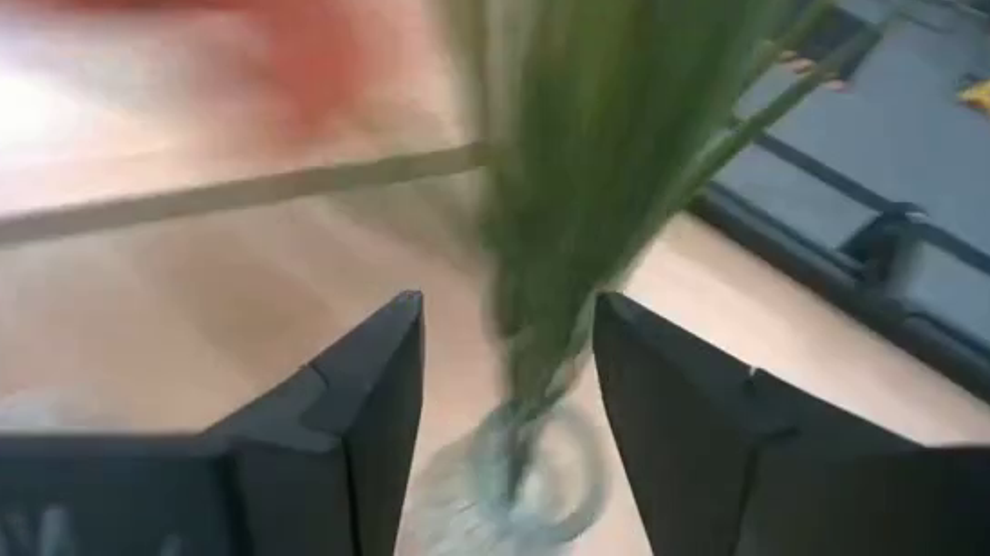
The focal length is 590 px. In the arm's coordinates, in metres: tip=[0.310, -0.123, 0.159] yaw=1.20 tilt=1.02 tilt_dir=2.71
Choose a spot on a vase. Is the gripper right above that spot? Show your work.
Vase: at (463, 517)
Where the gripper would land: (437, 526)
Offset right in the picture ≈ 0.011 m
Offset up in the picture ≈ 0.004 m
Picture right, in the arm's axes = (cos(yaw), sin(yaw)) = (cos(1.20), sin(1.20)) = (0.362, 0.932)
Picture up, in the arm's axes = (-sin(yaw), cos(yaw)) = (-0.932, 0.362)
Move = offset right × picture right + offset up × picture up = 0.011 × (0.362, 0.932) + 0.004 × (-0.932, 0.362) = (0.000, 0.012) m
New position = tip + move = (0.310, -0.123) + (0.000, 0.012) = (0.310, -0.111) m
Distance to move = √(0.000² + 0.012²) = 0.012 m
Lined up (within 0.02 m)? 0.012 < 0.02, so yes
